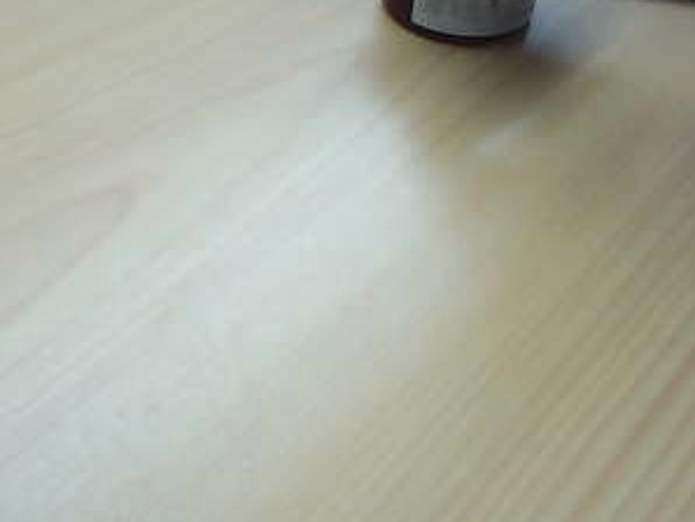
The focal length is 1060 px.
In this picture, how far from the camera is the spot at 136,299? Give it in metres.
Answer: 0.26 m
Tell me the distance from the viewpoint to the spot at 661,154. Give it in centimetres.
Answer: 32 cm
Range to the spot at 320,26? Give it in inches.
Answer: 14 in
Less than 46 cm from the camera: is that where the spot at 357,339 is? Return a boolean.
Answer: true
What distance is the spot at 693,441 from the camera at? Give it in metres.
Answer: 0.24 m
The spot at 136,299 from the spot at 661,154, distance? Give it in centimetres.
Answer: 16 cm
